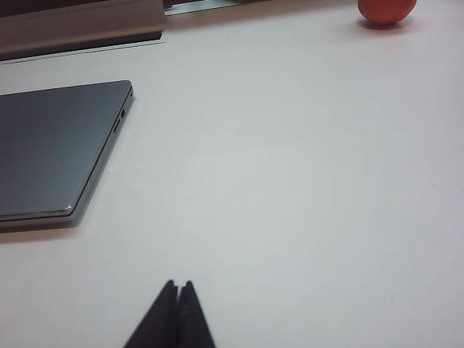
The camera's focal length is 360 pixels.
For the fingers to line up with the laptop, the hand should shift 0.175 metres left.
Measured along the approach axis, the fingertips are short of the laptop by 0.244 metres.
